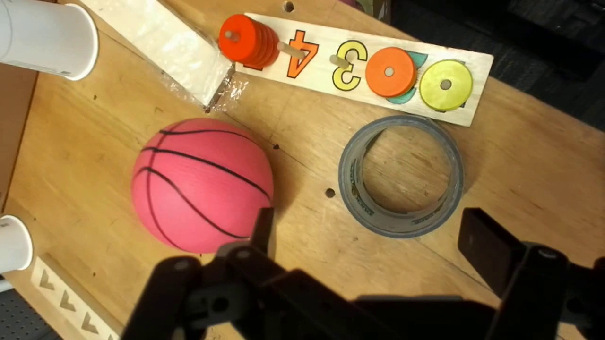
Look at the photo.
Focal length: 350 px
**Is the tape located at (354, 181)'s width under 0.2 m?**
yep

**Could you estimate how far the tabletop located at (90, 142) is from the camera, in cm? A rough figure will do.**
45 cm

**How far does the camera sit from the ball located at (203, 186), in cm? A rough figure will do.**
26 cm

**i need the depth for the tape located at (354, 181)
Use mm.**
289 mm

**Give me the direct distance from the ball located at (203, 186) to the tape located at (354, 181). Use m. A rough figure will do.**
0.12 m

